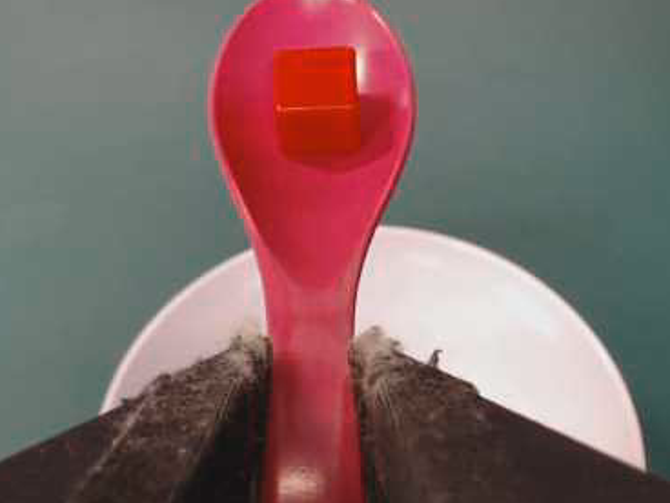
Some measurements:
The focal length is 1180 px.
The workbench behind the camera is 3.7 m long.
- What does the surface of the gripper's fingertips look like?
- Worn and frayed, with greyish fuzz
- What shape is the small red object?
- The small red object is a cube.
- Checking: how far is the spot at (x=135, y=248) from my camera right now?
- Roughly 46.1 centimeters
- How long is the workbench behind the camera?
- 3.7 m
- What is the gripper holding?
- The gripper is holding a pink spoon by its handle.
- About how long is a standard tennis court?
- A standard tennis court is about 23.8 metres long.
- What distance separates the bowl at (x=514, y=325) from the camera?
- Roughly 37.7 centimeters
